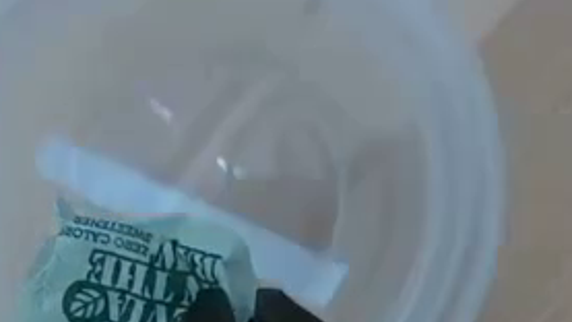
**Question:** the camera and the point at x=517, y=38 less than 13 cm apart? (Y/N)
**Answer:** N

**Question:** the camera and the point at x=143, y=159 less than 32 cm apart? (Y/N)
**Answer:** Y

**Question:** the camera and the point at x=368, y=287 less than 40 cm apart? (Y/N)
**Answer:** Y

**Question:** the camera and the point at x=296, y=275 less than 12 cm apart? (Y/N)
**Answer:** N

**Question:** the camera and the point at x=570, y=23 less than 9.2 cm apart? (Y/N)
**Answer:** N

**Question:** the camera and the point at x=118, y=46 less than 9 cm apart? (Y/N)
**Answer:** N

